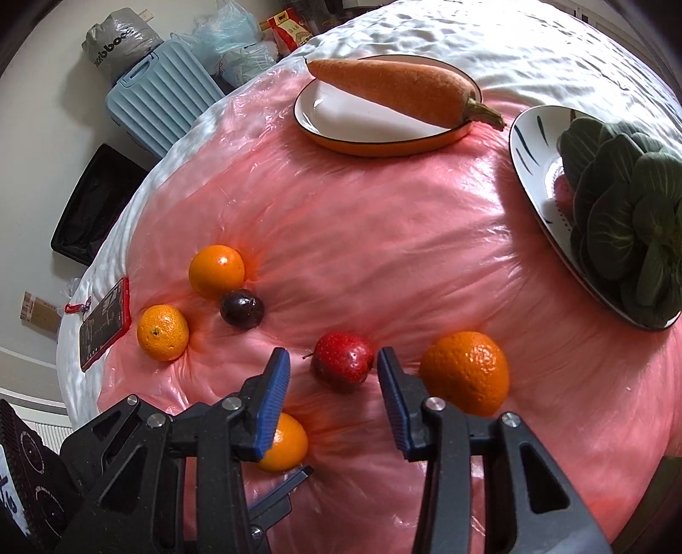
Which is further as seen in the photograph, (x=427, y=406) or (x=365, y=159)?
(x=365, y=159)

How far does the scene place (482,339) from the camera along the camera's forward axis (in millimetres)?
95

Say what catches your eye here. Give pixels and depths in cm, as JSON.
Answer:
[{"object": "blue suitcase", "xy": [158, 109], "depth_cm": 78.5}, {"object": "orange oval dish", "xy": [374, 145], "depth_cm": 15.9}, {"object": "carrot", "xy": [394, 92], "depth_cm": 15.7}, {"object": "red apple", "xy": [342, 361], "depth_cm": 11.4}, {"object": "large bumpy orange", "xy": [466, 372], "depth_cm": 9.0}, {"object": "white plate", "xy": [532, 162], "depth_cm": 12.8}]

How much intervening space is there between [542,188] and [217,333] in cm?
24.2

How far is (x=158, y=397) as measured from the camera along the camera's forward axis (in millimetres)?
158

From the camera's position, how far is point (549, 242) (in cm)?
11.2

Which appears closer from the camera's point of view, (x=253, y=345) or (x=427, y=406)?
(x=427, y=406)

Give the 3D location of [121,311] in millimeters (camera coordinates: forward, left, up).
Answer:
(228, 244, -30)

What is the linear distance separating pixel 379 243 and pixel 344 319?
0.151ft

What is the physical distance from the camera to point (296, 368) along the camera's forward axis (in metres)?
0.144

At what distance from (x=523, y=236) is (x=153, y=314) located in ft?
0.827

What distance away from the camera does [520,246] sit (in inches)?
4.63

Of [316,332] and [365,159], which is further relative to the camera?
[365,159]

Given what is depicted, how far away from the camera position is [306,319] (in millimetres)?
148

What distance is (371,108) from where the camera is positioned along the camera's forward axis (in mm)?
192

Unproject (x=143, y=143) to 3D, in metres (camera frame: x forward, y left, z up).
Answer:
(0.852, 0.893, 0.667)

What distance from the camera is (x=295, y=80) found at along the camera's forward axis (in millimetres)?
248

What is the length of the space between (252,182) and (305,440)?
0.187 metres
